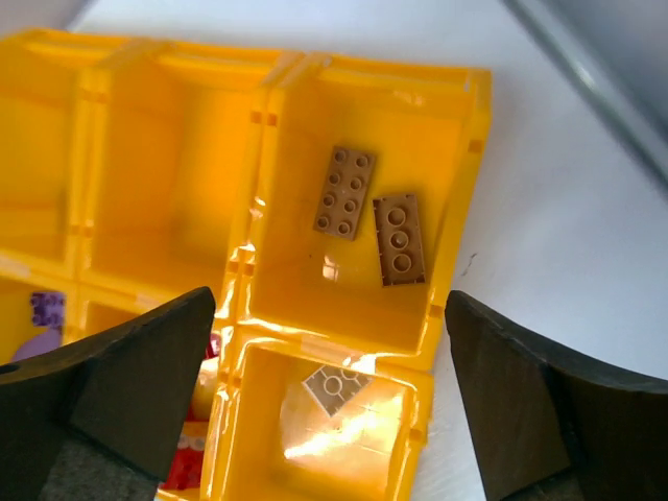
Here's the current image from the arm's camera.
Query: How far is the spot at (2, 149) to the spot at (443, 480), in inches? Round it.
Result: 17 inches
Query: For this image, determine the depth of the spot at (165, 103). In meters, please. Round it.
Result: 0.31 meters
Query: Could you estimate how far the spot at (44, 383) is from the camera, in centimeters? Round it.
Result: 7 centimeters
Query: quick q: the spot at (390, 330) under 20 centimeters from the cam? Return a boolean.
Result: false
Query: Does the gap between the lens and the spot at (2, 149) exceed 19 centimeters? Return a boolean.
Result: true
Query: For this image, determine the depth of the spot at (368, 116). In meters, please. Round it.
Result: 0.29 meters
